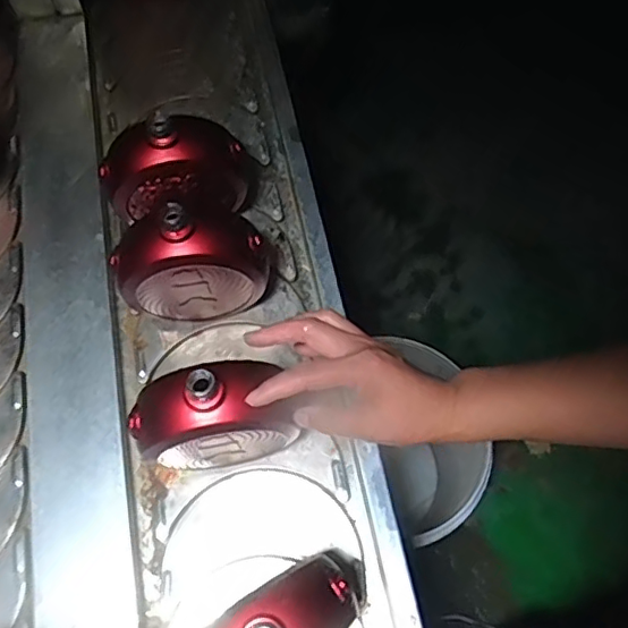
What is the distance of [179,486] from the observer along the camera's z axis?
59.5cm

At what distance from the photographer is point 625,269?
57.36 inches

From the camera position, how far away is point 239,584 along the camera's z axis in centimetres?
57.2

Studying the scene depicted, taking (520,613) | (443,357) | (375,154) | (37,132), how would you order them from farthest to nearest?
(375,154) → (520,613) → (443,357) → (37,132)

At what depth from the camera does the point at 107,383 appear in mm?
613

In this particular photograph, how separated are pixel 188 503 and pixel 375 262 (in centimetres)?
91.4

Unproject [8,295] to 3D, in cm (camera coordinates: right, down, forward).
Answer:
(-32.0, -2.0, 66.9)

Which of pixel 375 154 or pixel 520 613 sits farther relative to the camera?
pixel 375 154

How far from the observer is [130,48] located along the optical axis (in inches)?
32.08

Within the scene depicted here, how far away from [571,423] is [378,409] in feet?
0.416

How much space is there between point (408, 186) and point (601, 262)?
0.482 meters

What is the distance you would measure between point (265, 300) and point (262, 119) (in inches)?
9.72

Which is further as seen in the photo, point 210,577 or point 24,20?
point 24,20

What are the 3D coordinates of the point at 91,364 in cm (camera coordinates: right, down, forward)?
(-21.7, 4.9, 62.3)

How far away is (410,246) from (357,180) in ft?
0.631

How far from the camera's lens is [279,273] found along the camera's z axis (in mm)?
668

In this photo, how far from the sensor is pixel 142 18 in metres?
0.802

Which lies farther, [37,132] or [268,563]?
[37,132]

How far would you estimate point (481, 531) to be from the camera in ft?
4.014

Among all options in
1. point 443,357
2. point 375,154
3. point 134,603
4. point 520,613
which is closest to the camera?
point 134,603

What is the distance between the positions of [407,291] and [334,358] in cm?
99.8

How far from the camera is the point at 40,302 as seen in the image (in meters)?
0.659

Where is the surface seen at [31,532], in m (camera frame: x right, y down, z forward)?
(-0.256, 0.198, 0.578)
